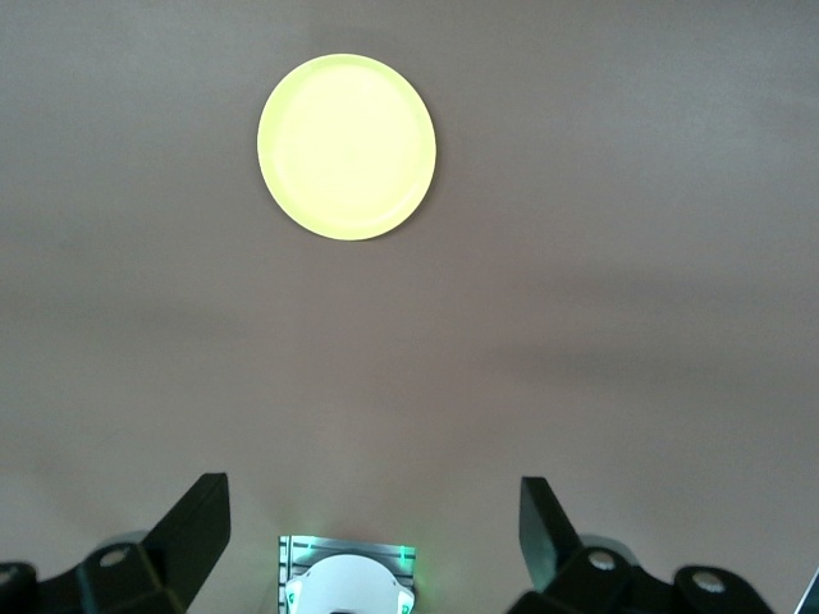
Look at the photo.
1. Can you tell how far the yellow plate is from the camera?
Approx. 52.3 cm
2. Quick check: width of the yellow plate?
Approx. 18.7 cm
